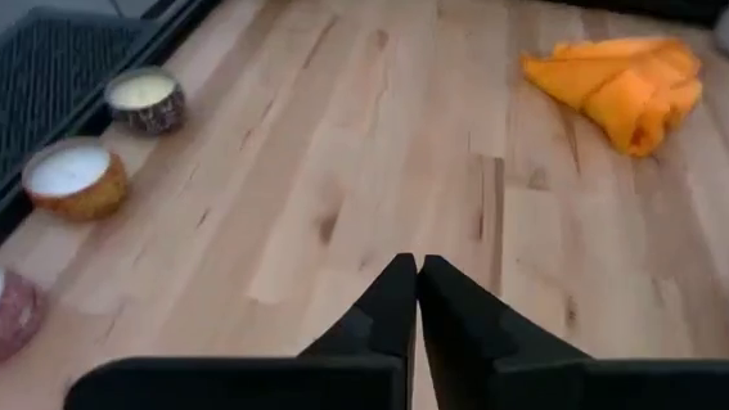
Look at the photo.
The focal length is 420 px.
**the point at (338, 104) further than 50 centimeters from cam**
No.

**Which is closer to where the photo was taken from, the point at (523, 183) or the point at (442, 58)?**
The point at (523, 183).

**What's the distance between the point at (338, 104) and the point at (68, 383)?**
30.1 centimeters.

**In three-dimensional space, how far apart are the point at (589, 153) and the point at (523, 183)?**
8.3 centimeters.

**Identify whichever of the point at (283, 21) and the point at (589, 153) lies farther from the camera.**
The point at (283, 21).

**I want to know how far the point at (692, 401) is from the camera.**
3.6 centimeters.

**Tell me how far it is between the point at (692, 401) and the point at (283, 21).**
53.9 centimeters.

